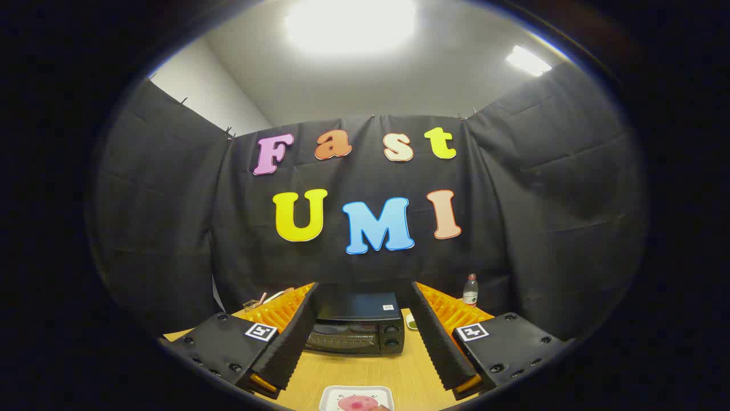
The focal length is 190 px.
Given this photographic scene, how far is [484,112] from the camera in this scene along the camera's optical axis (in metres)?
1.000

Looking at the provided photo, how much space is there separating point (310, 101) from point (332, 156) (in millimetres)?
1147

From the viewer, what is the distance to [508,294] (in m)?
0.740

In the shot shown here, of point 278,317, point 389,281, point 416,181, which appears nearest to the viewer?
point 278,317

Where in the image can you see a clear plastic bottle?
(470,289)

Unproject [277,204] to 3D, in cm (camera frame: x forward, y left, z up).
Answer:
(94.7, 51.3, 5.7)

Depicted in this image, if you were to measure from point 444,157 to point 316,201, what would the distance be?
0.847 m

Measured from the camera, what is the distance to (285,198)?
960 millimetres

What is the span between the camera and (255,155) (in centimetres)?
104.3

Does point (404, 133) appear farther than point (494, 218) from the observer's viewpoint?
Yes

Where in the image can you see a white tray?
(356,398)

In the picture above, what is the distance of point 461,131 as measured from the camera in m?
1.168

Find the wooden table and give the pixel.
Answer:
[365, 371]

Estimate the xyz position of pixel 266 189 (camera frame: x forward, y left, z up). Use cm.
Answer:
(97.1, 61.0, 15.6)

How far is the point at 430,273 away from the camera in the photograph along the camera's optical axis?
0.864 meters

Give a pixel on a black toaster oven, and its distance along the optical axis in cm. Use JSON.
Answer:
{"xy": [358, 323], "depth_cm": 37.8}

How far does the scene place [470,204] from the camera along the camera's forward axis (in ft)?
3.211

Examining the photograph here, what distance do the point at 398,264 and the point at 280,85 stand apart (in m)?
2.107

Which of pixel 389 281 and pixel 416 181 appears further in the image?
pixel 416 181

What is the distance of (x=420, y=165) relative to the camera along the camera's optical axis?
1060 millimetres

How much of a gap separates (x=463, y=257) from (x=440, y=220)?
0.266 metres
